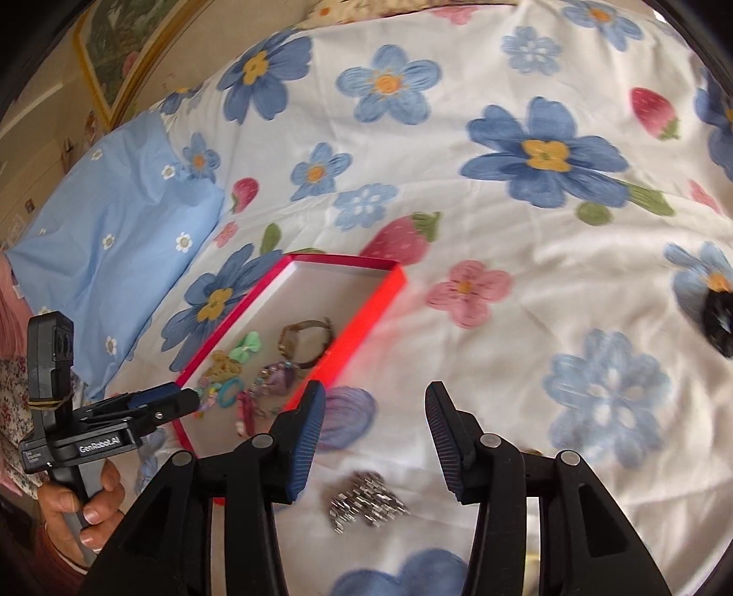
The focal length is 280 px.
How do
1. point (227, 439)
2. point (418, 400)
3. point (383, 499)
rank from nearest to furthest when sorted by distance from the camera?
point (383, 499), point (418, 400), point (227, 439)

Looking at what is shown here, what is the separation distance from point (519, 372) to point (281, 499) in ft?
0.58

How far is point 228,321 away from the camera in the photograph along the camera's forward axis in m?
0.36

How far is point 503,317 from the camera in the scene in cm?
21.9

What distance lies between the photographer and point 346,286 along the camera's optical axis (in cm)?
33.1

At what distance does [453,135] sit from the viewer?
40.3cm

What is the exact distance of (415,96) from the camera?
1.232 ft

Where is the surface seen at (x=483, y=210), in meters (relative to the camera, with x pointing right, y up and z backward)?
(0.138, 0.128, -0.315)

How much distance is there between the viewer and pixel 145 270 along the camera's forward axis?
1.682ft

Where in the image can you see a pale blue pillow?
[115, 239]

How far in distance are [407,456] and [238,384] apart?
216 millimetres

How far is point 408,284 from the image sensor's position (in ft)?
0.97

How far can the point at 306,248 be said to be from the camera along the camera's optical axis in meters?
0.44

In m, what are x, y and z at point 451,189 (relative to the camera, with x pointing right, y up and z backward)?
(0.114, 0.179, -0.368)

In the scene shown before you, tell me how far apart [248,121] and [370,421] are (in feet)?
2.13

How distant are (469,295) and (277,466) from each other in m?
0.22

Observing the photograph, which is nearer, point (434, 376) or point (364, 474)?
point (364, 474)

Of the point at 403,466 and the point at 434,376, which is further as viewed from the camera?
the point at 434,376
